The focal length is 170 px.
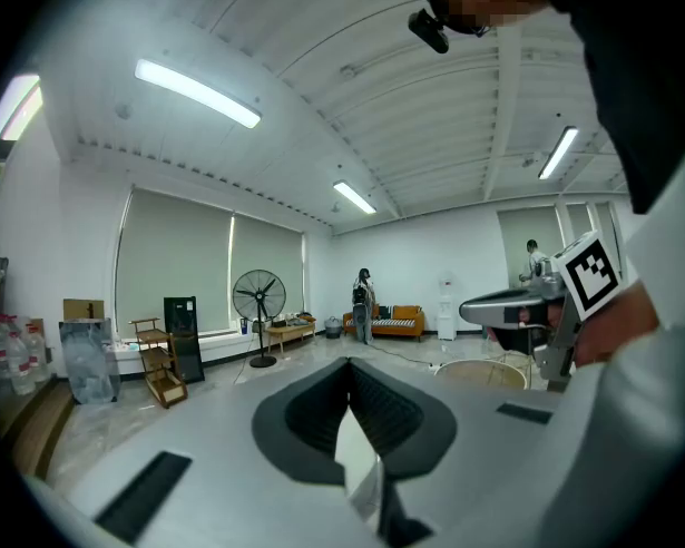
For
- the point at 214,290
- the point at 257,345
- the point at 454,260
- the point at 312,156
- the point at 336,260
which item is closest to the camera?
the point at 312,156

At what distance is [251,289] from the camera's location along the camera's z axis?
2301 millimetres

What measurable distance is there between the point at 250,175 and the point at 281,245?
5.423ft

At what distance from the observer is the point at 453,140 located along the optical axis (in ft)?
5.293

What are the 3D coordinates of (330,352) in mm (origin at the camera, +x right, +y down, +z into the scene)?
(-215, 1384, 2785)

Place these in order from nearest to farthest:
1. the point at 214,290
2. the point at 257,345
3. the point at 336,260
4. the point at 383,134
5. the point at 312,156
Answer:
the point at 383,134 → the point at 312,156 → the point at 214,290 → the point at 257,345 → the point at 336,260

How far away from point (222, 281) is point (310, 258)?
6.746 feet

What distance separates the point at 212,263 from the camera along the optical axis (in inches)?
93.27

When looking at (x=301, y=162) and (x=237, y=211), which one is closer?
(x=301, y=162)

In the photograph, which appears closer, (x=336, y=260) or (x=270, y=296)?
(x=270, y=296)

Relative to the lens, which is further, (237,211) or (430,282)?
(430,282)

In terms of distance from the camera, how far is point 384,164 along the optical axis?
2.238 meters

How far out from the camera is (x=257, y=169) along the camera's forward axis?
7.113 ft

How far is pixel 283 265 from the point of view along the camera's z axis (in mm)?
3629

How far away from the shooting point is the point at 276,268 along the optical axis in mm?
3478

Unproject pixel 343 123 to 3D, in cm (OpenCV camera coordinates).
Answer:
(1.2, -170.3, 151.6)

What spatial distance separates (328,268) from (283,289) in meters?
2.201

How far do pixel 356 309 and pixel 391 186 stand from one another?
245.6 centimetres

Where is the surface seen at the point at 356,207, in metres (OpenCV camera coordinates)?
(0.331, -1.519, 3.680)

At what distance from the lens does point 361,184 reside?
9.061ft

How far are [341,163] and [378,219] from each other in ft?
6.803

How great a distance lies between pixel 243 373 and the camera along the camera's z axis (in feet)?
6.174

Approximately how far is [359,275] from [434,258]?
1721mm
